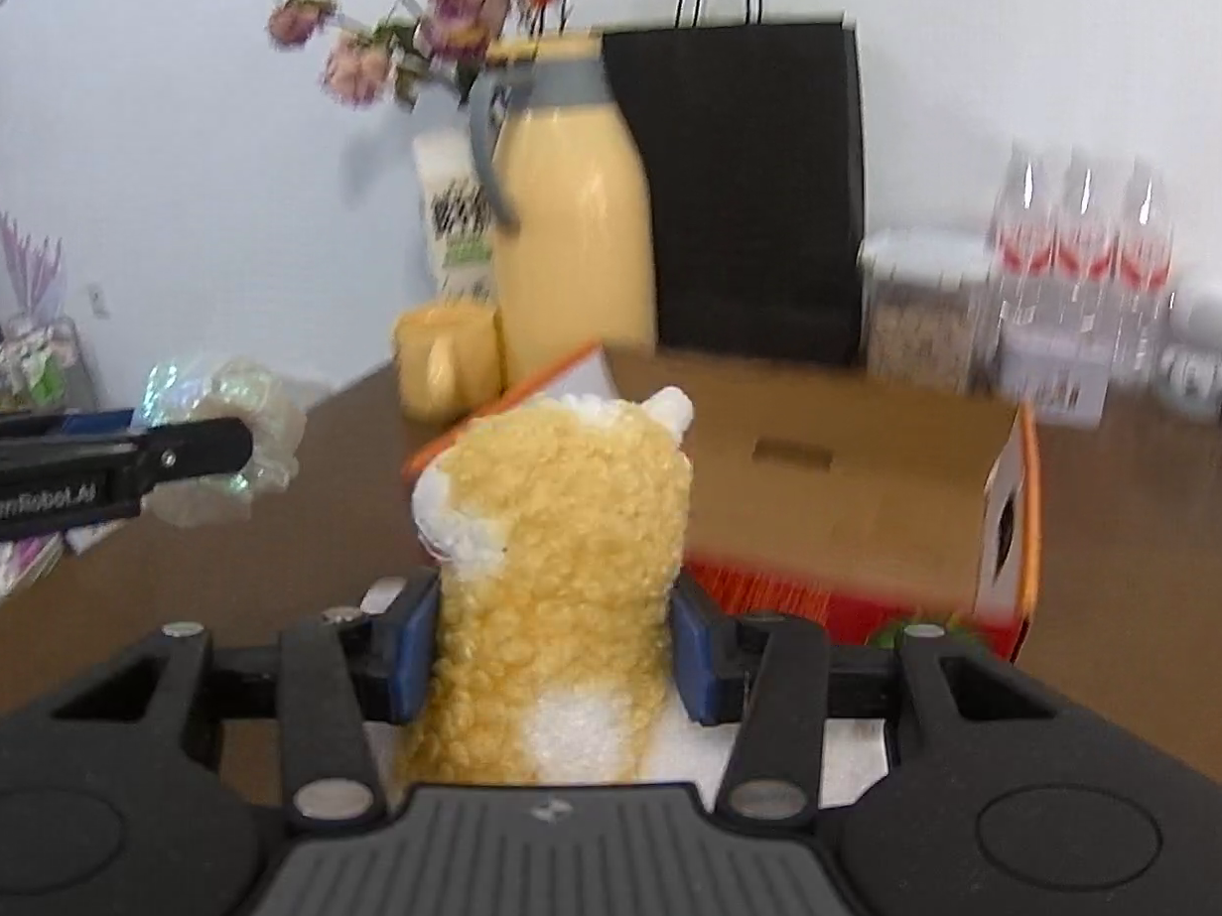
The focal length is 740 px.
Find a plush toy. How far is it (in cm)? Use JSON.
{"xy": [555, 509], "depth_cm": 12.6}
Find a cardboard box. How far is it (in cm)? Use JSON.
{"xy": [870, 509], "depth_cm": 45.1}
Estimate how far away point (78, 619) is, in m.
0.408
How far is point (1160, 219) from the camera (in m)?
0.494
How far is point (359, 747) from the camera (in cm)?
6.5
